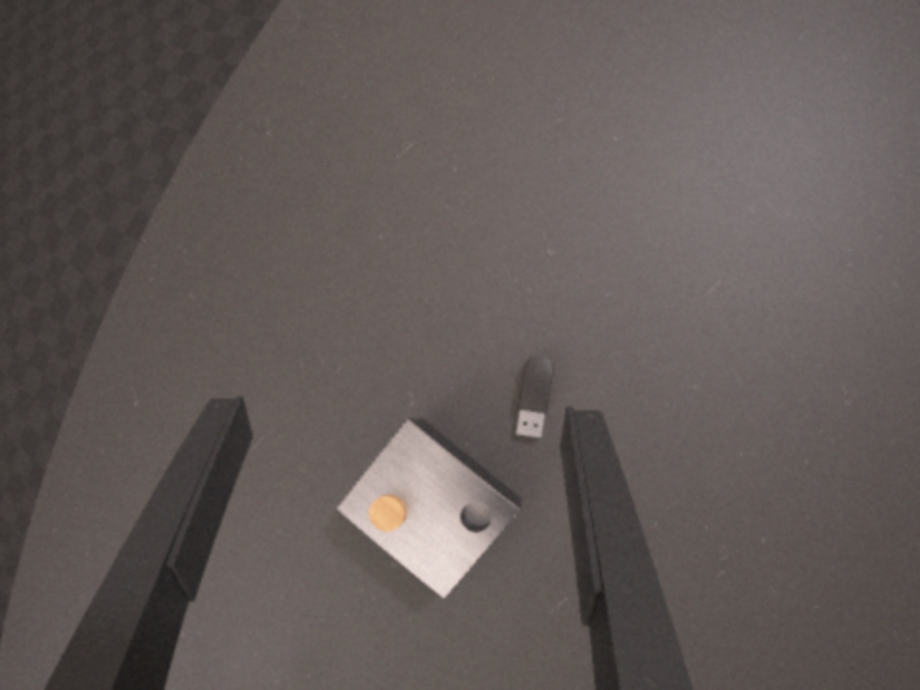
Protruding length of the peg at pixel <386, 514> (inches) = 0.3
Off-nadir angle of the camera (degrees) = 10
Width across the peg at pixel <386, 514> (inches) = 0.6
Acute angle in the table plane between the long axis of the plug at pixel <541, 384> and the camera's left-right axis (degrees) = 81
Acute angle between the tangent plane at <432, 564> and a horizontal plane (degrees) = 0
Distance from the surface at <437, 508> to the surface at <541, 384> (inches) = 3.0
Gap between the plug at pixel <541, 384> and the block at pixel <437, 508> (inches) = 0.9
